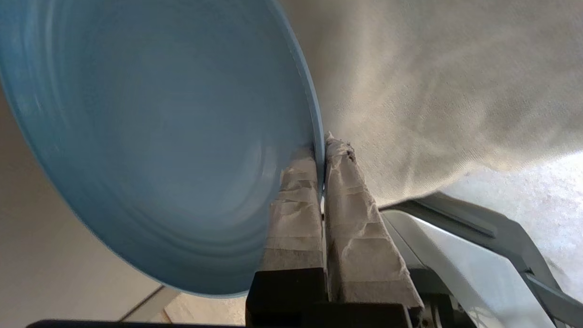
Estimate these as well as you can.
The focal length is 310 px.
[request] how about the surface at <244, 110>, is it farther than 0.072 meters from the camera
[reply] Yes
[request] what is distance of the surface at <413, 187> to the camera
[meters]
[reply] 0.154 meters
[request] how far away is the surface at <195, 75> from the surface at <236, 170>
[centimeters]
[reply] 5.9 centimeters
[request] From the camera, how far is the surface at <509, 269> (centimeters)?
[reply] 37.9 centimeters
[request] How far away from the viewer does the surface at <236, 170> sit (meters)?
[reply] 0.187 meters
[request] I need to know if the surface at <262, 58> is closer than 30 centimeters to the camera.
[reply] Yes
